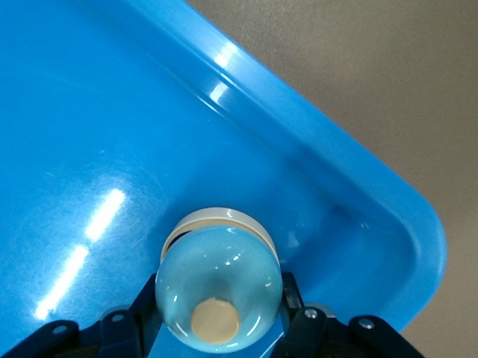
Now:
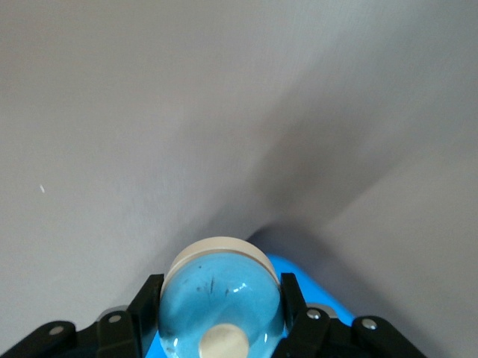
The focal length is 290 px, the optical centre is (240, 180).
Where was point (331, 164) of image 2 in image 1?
out of view
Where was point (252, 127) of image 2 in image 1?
out of view
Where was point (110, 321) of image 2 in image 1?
on the gripper
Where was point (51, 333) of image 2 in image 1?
on the gripper
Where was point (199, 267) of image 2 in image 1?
moved
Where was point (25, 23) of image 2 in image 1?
out of view
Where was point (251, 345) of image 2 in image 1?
moved
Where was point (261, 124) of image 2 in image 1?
out of view
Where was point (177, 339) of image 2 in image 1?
moved
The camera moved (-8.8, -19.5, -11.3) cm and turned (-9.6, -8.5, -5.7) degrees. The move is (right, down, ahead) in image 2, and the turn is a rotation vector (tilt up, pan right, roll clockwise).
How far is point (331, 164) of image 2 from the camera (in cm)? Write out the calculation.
Match in image 1: out of view, so can't triangulate
Depth: about 20.6 cm
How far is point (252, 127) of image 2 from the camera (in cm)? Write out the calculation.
Match in image 1: out of view, so can't triangulate
Depth: about 20.8 cm
